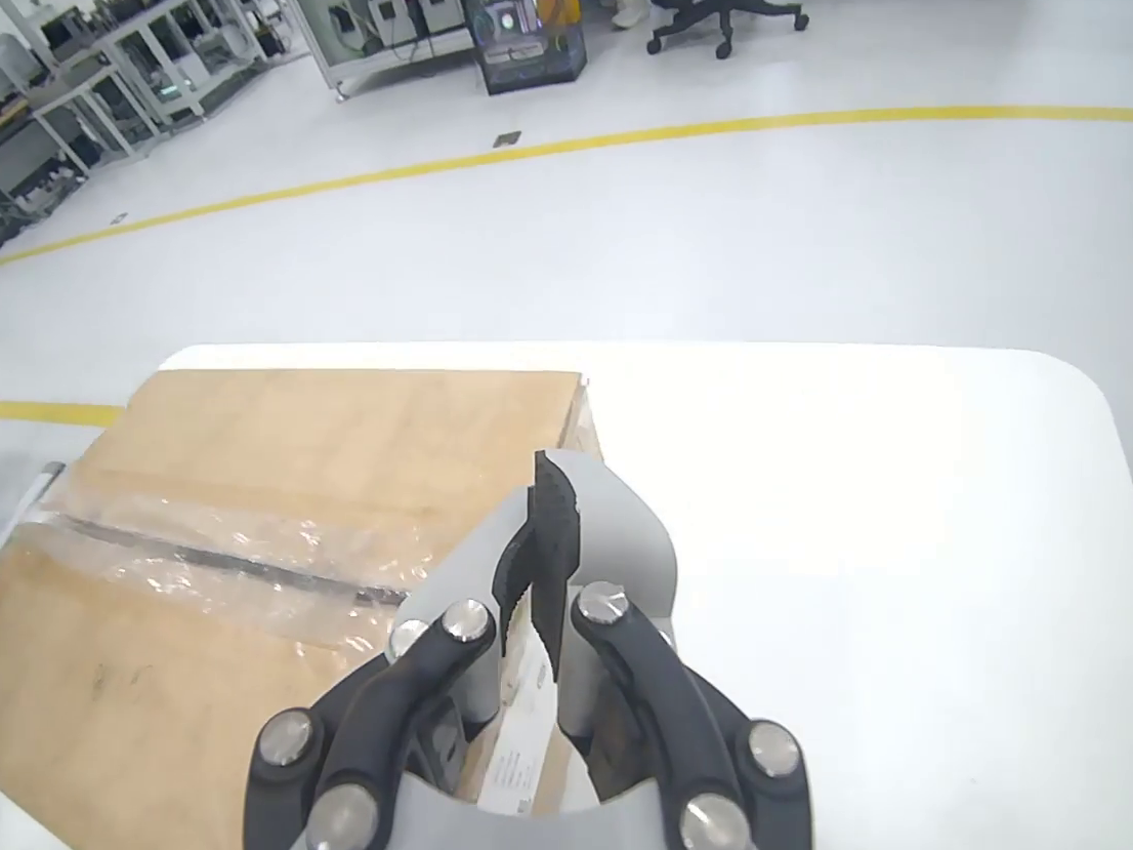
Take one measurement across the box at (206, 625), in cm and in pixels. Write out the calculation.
Real size: about 24.2 cm
Edges: (53, 831), (395, 372)
Apparent size = sqrt((395 - 53)^2 + (831 - 372)^2) = 572 px
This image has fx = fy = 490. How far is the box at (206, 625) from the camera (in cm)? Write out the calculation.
Depth = focal length * real size / apparent size = 490 * 24.2 / 572 = 20.7 cm
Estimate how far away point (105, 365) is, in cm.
196.3
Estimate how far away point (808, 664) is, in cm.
28.1
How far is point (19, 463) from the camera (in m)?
1.77
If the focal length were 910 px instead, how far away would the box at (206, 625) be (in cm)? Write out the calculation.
Depth = focal length * real size / apparent size = 910 * 24.2 / 572 = 38.5 cm
